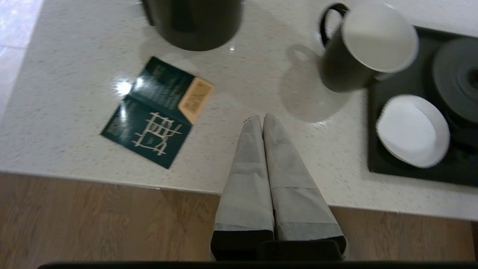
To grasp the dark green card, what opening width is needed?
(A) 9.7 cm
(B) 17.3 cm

A

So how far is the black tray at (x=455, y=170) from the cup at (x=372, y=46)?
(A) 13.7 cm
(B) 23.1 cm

B

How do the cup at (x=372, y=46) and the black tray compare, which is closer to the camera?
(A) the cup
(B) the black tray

A

